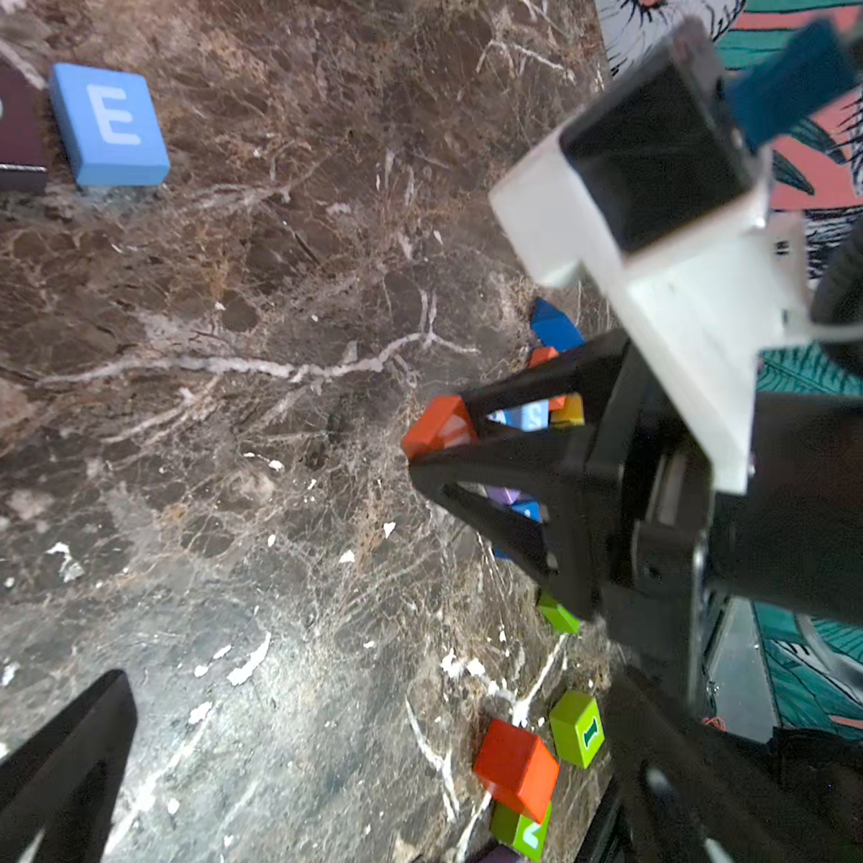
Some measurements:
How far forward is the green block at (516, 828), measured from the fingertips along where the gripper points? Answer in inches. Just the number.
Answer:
3.0
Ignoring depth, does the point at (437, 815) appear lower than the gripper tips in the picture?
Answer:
yes
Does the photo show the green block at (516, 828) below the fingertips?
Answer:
yes
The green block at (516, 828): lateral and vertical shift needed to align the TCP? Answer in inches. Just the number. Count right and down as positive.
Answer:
(3.1, 8.3)
